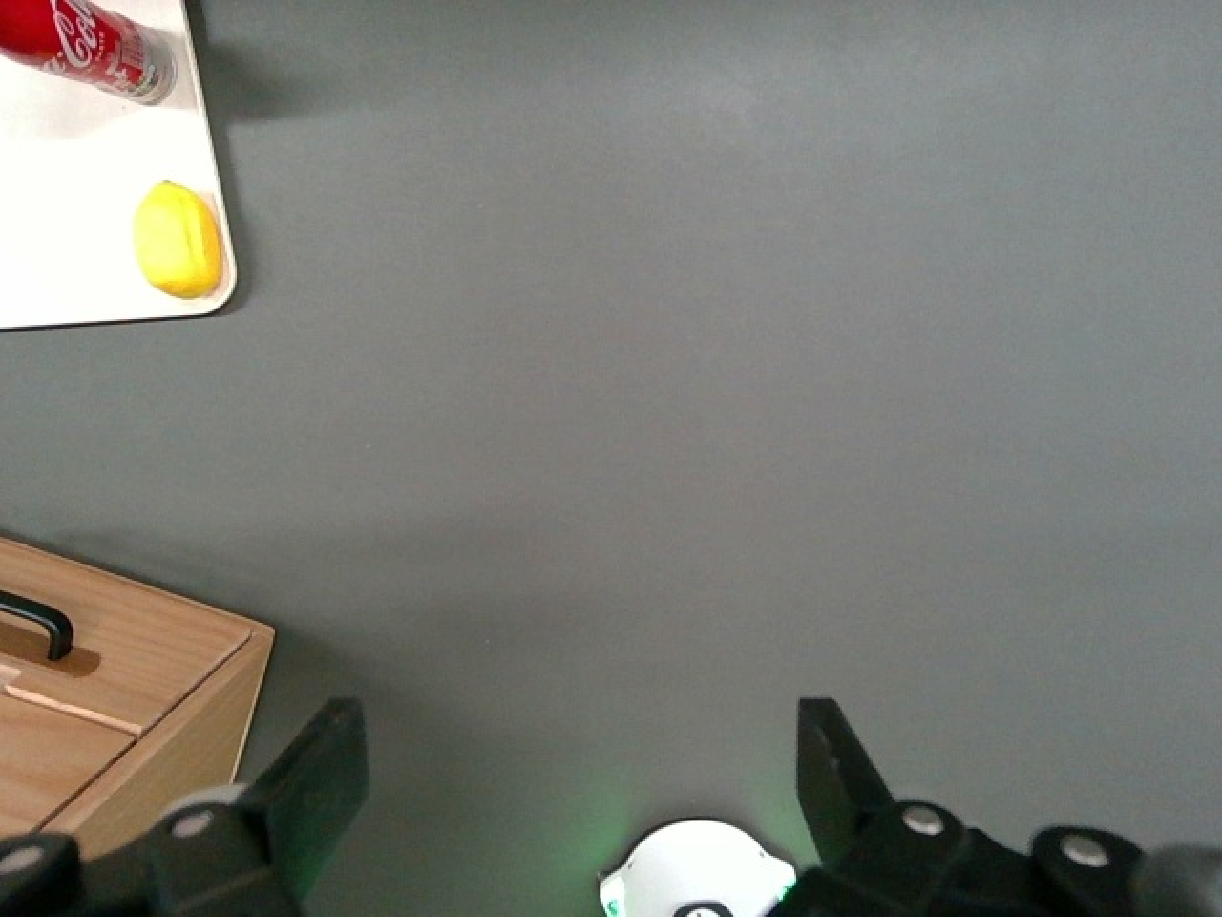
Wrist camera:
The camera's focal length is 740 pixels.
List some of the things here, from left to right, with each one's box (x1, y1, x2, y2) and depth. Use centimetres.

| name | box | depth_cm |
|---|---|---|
| white tray | [0, 0, 237, 329] | 54.8 |
| red soda can | [0, 0, 176, 105] | 46.0 |
| wooden drawer box | [0, 539, 273, 856] | 51.4 |
| yellow lemon | [134, 181, 221, 298] | 53.1 |

